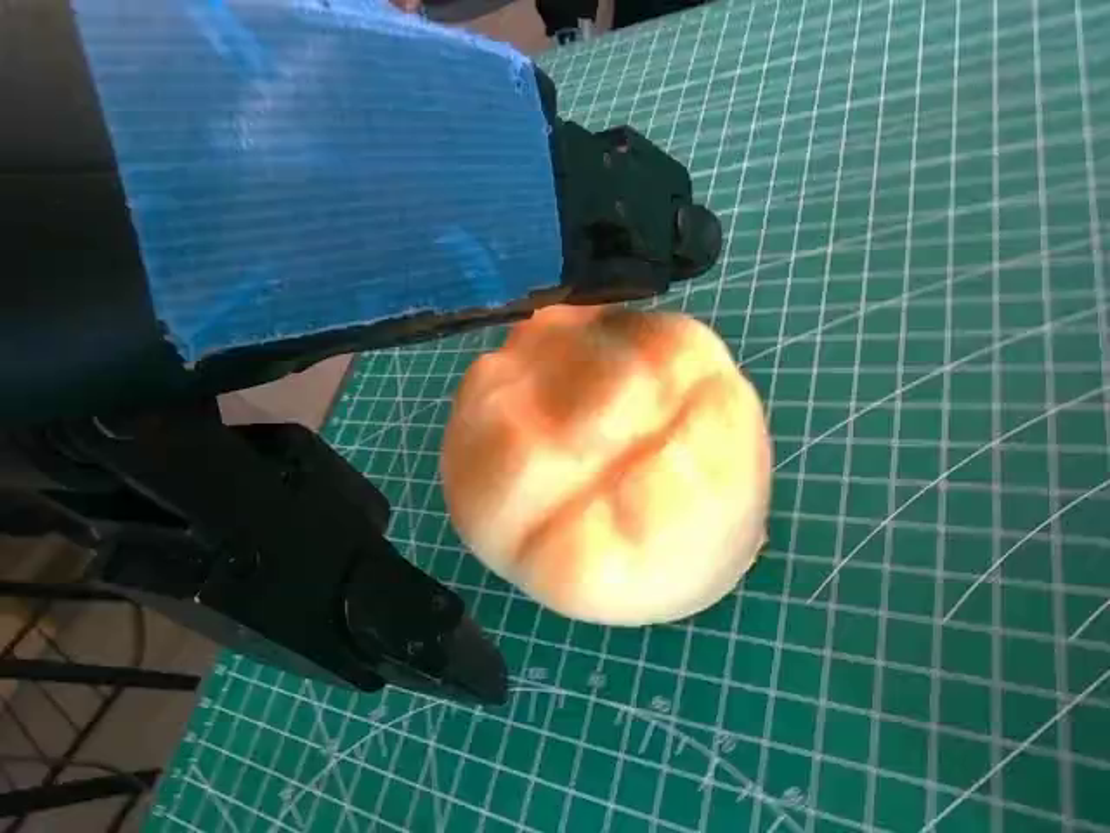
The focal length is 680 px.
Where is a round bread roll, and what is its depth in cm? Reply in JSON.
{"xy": [607, 459], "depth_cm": 13.6}
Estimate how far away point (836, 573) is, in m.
0.143
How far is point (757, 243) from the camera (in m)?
0.197
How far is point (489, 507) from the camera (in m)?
0.144
